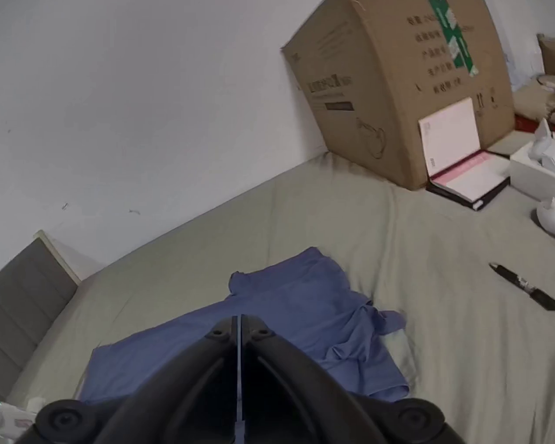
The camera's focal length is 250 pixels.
what depth is the surface at (67, 387) at
a) 0.222 meters
b) 0.384 meters
b)
distance from the surface at (106, 184) to the surface at (144, 345)?
a) 0.830 meters
b) 0.322 meters
c) 0.517 meters
a)
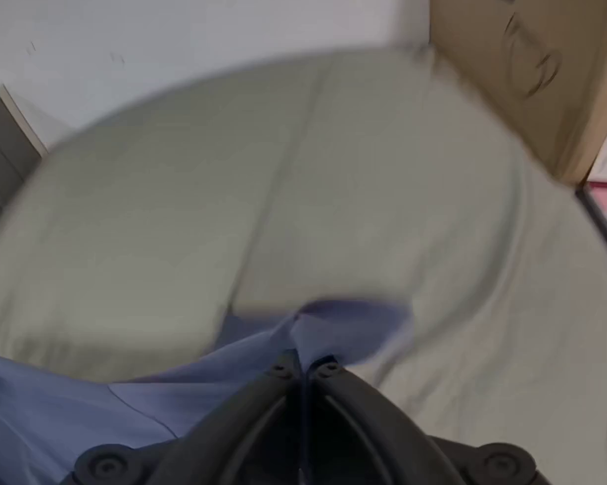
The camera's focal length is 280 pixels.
what depth is the surface at (473, 354) at
a) 0.186 meters
b) 0.120 meters
a)
distance from the surface at (60, 259) to the surface at (237, 161)?
a) 0.345 meters
b) 0.548 meters
a)
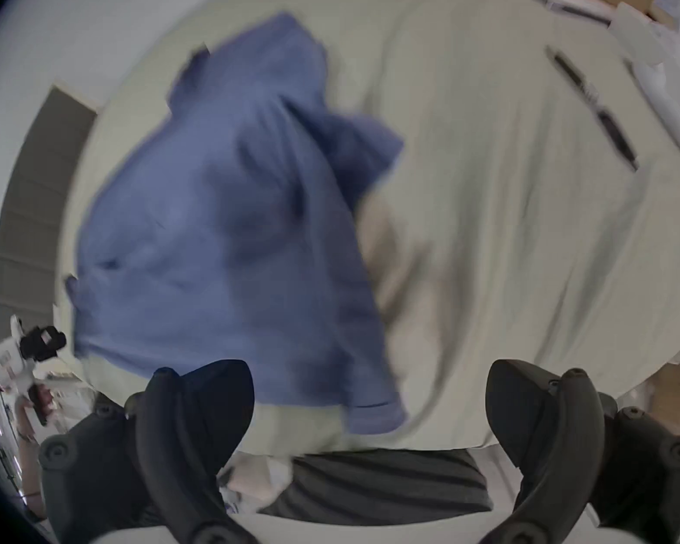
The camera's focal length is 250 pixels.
what depth is the surface at (184, 182) at
a) 0.105 meters
b) 0.376 meters
c) 0.199 meters
d) 0.056 meters
c)
distance from the surface at (359, 125) to the surface at (229, 146)?
a) 0.075 meters
b) 0.118 meters
c) 0.048 meters
d) 0.031 meters
b)
